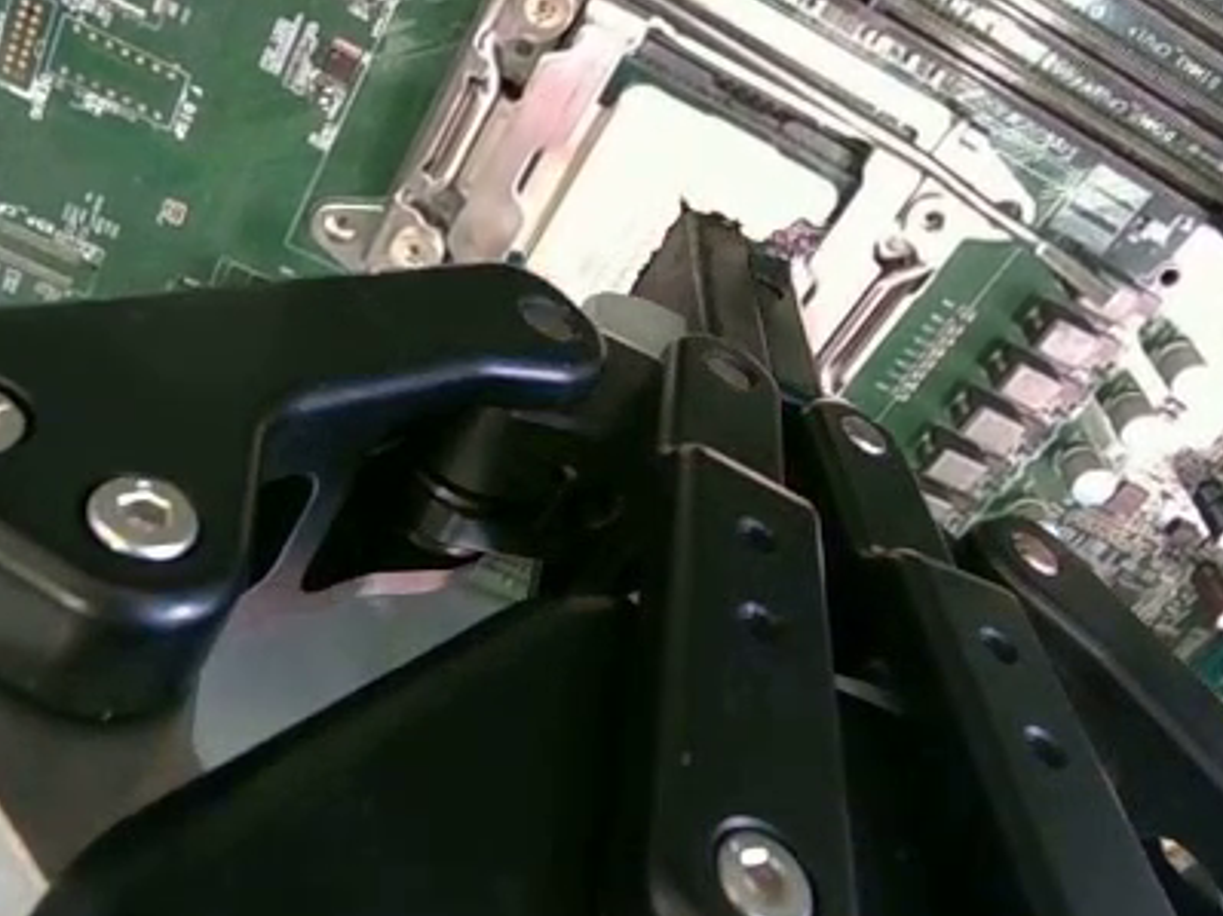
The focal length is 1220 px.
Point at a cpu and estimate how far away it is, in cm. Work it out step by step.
Position in the image: (672, 160)
Opposite edges: (526, 225), (762, 141)
Size in the image = √((762 − 526)² + (225 − 141)²) = 251 px
Physical size ≈ 3.9 cm
Depth = focal length × physical size / size in the image = 1220 × 3.9 / 251 = 19.0 cm
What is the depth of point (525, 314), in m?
0.11
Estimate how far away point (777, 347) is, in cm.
14.2
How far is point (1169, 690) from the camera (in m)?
0.10
